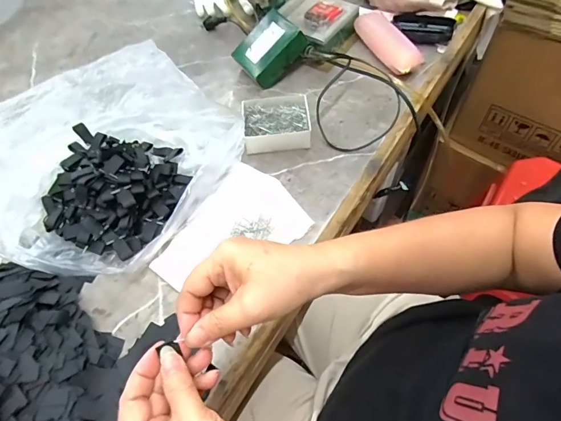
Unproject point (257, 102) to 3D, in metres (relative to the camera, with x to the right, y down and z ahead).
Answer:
(-0.035, -0.165, 0.583)

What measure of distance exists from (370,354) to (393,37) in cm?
52.0

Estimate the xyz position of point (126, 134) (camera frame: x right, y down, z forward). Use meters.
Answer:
(-0.237, -0.117, 0.583)

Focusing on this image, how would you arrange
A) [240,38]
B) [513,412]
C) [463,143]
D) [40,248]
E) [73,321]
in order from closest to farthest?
1. [513,412]
2. [73,321]
3. [40,248]
4. [240,38]
5. [463,143]

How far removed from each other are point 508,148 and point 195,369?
875 mm

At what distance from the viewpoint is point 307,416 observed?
0.462 metres

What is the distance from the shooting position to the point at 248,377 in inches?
16.76

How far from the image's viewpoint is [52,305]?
1.465ft

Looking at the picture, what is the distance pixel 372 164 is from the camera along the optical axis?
1.750ft

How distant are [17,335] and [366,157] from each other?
1.601 feet

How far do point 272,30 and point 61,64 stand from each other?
419 millimetres

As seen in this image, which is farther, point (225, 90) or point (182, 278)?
point (225, 90)

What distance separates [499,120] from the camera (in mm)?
852

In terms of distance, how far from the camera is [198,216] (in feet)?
1.693

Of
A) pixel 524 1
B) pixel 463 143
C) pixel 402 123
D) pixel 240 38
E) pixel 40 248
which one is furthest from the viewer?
pixel 463 143

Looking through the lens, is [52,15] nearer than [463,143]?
Yes

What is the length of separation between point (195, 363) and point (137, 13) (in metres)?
0.769

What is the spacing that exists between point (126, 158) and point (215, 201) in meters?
0.133

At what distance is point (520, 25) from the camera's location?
2.183ft

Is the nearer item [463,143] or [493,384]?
[493,384]

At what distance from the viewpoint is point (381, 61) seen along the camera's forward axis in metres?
0.663

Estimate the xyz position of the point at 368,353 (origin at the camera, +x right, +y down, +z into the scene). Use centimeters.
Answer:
(9.4, 15.3, 40.7)

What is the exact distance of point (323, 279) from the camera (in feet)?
0.912
